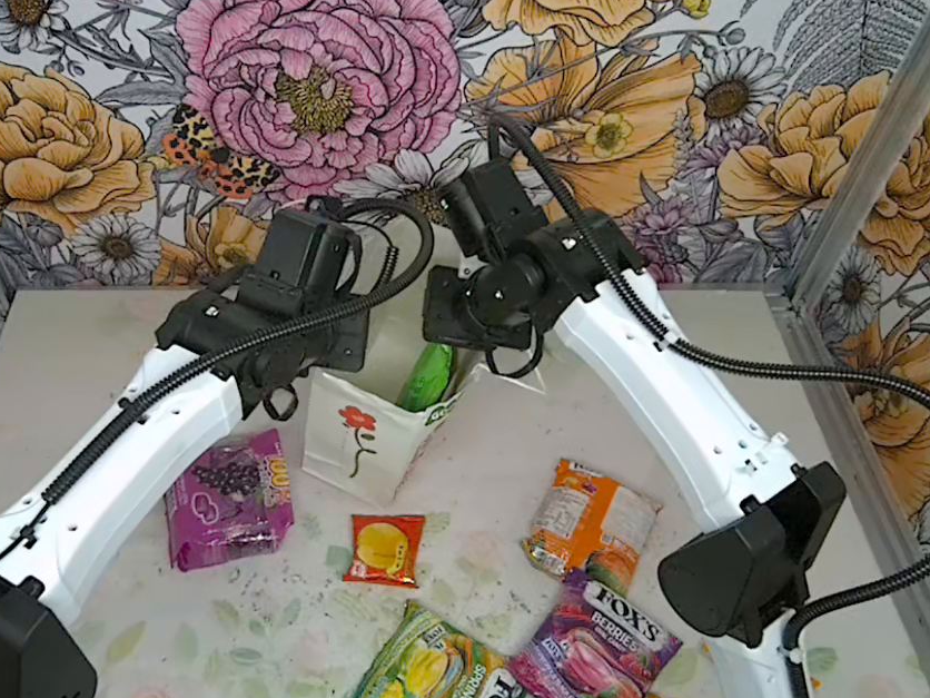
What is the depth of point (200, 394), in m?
0.533
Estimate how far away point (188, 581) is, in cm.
93.8
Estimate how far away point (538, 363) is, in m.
0.681
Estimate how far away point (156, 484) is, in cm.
52.2
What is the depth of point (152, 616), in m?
0.928
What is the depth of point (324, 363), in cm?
74.1
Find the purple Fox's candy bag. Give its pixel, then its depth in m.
(592, 662), 0.859 m
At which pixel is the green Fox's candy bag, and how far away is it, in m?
(429, 681), 0.846 m
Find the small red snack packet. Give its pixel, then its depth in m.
(385, 550), 0.946 m
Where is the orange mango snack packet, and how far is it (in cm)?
(589, 521), 95.3 cm
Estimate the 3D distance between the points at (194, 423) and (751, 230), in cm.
97.4
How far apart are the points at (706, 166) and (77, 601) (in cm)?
97.5
